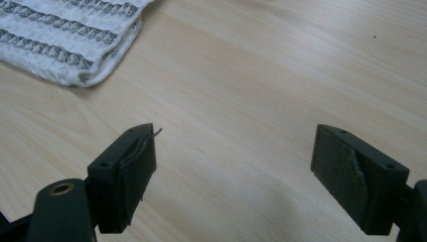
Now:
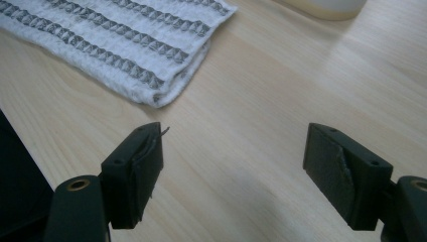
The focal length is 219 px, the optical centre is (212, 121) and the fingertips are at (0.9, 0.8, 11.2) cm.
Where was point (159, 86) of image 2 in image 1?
[88, 67]
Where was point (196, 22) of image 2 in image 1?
[125, 4]
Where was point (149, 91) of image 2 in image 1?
[74, 70]
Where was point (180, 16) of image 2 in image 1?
[110, 1]
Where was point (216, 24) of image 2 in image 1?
[143, 4]
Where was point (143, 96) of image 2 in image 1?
[69, 76]
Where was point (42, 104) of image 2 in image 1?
out of view
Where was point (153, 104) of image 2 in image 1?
[80, 83]
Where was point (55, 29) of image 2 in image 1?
out of view
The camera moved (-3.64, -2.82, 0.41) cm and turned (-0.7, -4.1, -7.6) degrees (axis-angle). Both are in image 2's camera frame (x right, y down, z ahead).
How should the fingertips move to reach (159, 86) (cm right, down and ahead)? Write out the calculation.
In image 1: (88, 67)
Lens distortion: small
Without the rotation = (88, 67) rotated by (0.7, 4.1, 7.6) degrees = (116, 52)
Shift in x = 116 − 159 = -43 px
Pixels from centre = 116 − 212 = -96 px
Depth = (focal length × move right − pixels from centre × move ahead) / shift = (219 × (-3.64) − (-96) × 0.41) / (-43) = (-797.16 − (-39.36)) / (-43) = -757.8 / (-43) = 17.6 cm
Right of the camera = (x − centre x) × depth / focal length = (159 − 212) × 17.6 / 219 = -4.3 cm
Down from the camera = (y − centre y) × depth / focal length = (86 − 121) × 17.6 / 219 = -2.8 cm
Offset = (right, down, depth) − fingertips = (-4.3, -2.8, 17.6) − (0.9, 0.8, 11.2) = (-5.2, -3.6, 6.4) cm
Is that point where the fingertips would close? no
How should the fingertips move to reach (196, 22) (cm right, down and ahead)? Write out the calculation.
In image 1: (125, 4)
Lens distortion: small
Without the rotation = (125, 4) rotated by (0.7, 4.1, 7.6) degrees = (158, -6)
Shift in x = 158 − 196 = -38 px
Pixels from centre = 158 − 212 = -54 px
Depth = (focal length × move right − pixels from centre × move ahead) / shift = (219 × (-3.64) − (-54) × 0.41) / (-38) = (-797.16 − (-22.14)) / (-38) = -775.02 / (-38) = 20.4 cm
Right of the camera = (x − centre x) × depth / focal length = (196 − 212) × 20.4 / 219 = -1.5 cm
Down from the camera = (y − centre y) × depth / focal length = (22 − 121) × 20.4 / 219 = -9.2 cm
Offset = (right, down, depth) − fingertips = (-1.5, -9.2, 20.4) − (0.9, 0.8, 11.2) = (-2.4, -10.0, 9.2) cm
Is that point where the fingertips would close? no
